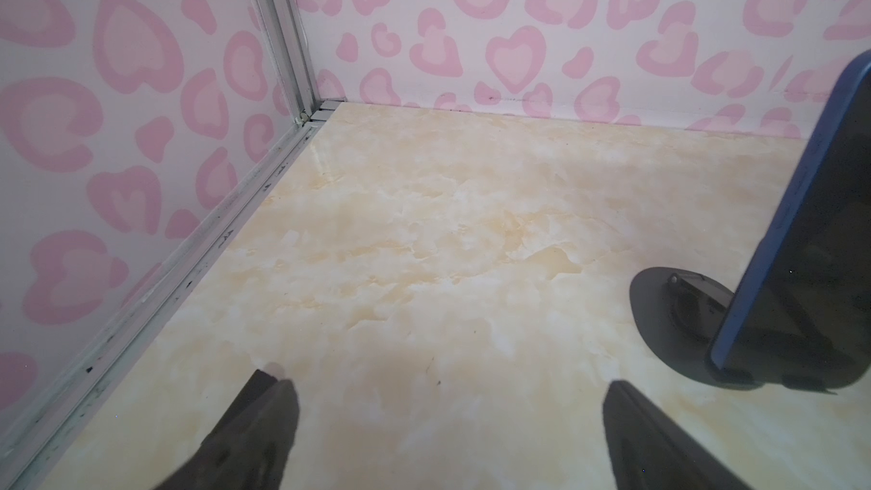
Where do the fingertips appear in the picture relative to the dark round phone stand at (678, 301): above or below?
Below
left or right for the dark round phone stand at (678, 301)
Right
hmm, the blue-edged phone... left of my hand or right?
Right
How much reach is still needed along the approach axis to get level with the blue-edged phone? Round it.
2 inches
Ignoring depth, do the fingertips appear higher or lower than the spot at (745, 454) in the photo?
Higher
